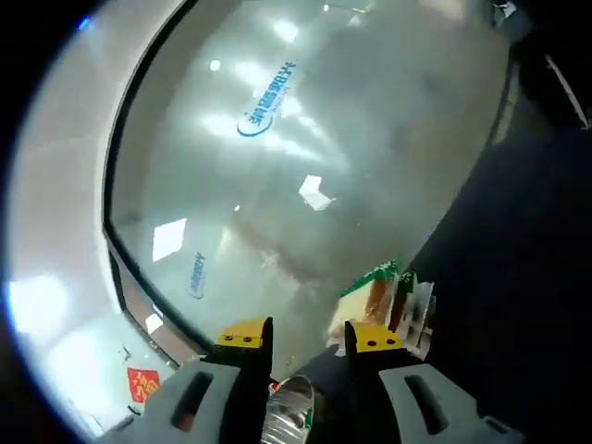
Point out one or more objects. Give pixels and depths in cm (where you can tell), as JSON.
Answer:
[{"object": "frosted glass wall", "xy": [351, 139]}, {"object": "red sign", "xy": [141, 382]}, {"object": "blue logo", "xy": [266, 97], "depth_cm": 43.1}]

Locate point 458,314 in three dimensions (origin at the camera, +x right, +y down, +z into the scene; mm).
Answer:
(209, 122, 189)

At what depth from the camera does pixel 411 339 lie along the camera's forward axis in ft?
0.65

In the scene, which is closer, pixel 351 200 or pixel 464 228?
pixel 464 228

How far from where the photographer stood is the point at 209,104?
47.3 cm

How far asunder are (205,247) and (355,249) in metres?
0.47

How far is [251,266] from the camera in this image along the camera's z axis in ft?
1.83

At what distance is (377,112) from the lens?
0.38 m

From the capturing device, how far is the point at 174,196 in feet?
1.92

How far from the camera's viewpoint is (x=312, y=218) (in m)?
0.48

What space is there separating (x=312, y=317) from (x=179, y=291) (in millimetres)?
608

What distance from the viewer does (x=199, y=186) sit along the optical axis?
1.779 ft

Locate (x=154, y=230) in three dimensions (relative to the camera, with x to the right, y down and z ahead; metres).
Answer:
(-0.665, 0.016, 0.664)

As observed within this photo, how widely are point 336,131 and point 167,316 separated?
111.7 centimetres

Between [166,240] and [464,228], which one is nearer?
[464,228]

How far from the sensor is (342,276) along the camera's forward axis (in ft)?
1.63

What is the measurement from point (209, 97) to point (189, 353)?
157.4cm

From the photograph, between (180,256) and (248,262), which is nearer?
(248,262)
